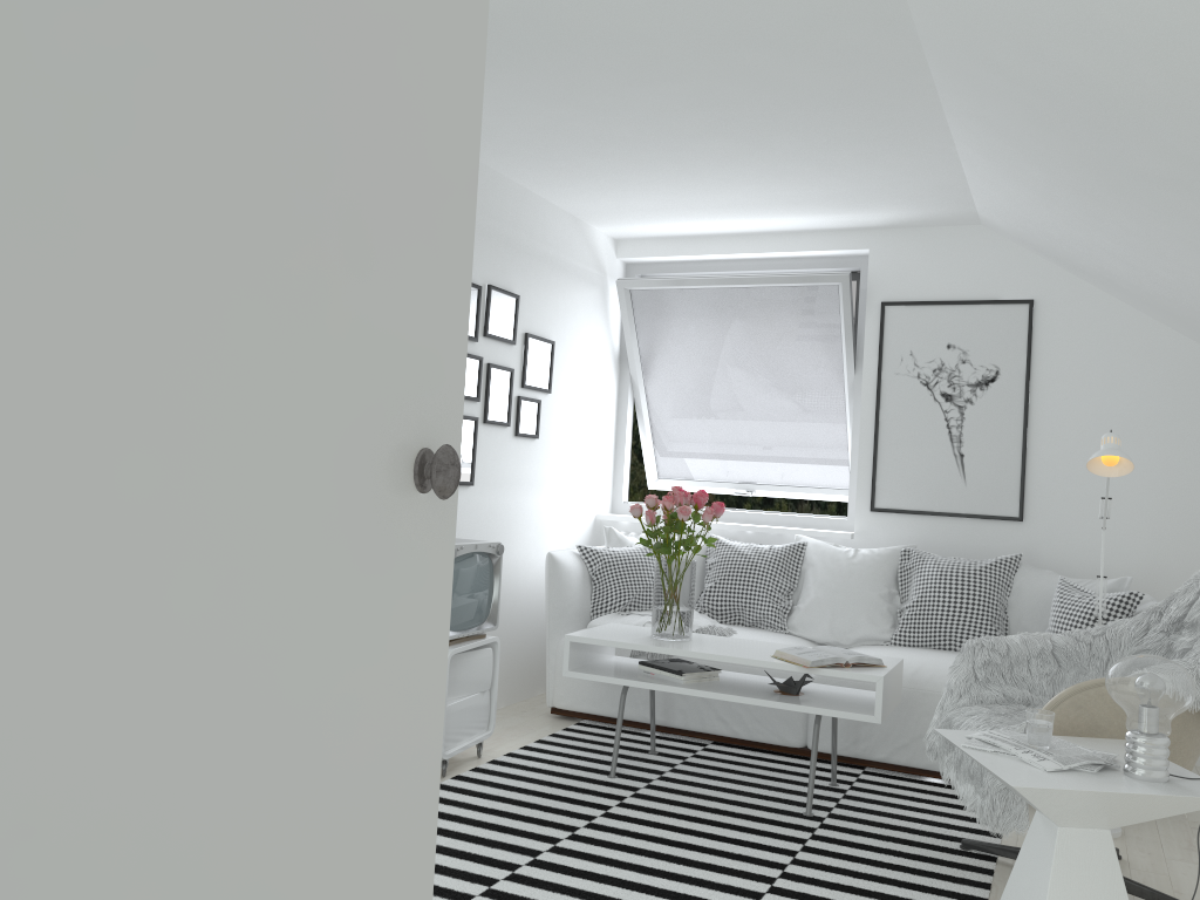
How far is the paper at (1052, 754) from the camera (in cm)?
254.5
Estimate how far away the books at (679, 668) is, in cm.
404.1
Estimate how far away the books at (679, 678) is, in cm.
403.3
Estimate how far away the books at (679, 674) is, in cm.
403.8
